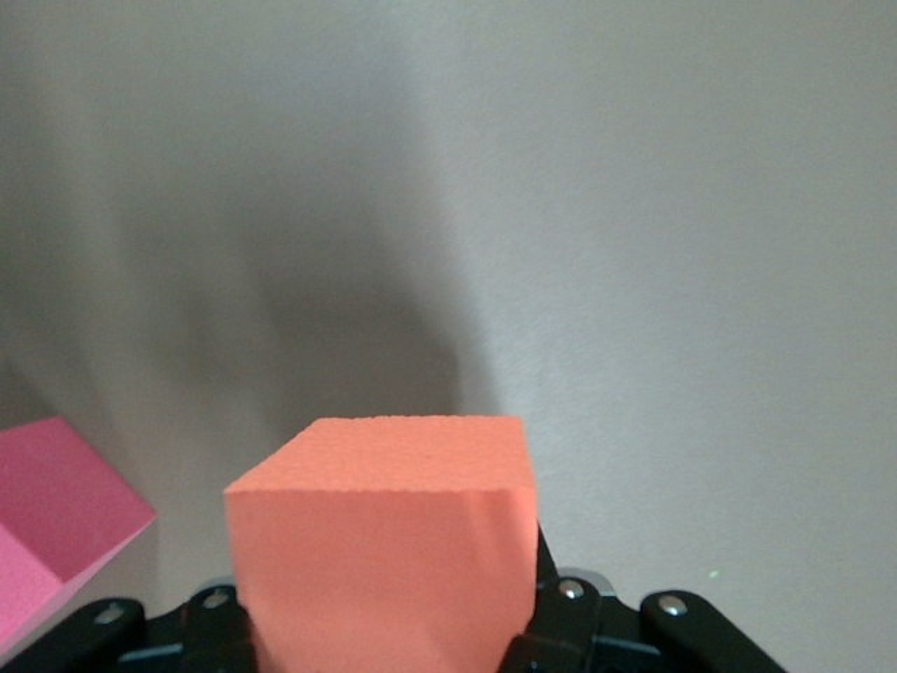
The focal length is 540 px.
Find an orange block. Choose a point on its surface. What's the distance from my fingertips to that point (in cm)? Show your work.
Where the fingertips would meet: at (416, 536), depth ≈ 16.4 cm
Orange block: at (384, 533), depth ≈ 10.0 cm
Ahead = object depth - fingertip depth = 10.0 - 16.4 = -6.4 cm
Right of the fingertips ≈ -0.2 cm
Down from the fingertips ≈ -2.4 cm
Straight-line distance = √(ahead² + right² + down²) = √((-6.4)² + (-0.2)² + (-2.4)²) = 6.8 cm
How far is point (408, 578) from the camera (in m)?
0.102
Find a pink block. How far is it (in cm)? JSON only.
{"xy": [70, 512], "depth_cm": 19.3}
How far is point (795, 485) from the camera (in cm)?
23.1
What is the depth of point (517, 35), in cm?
21.9
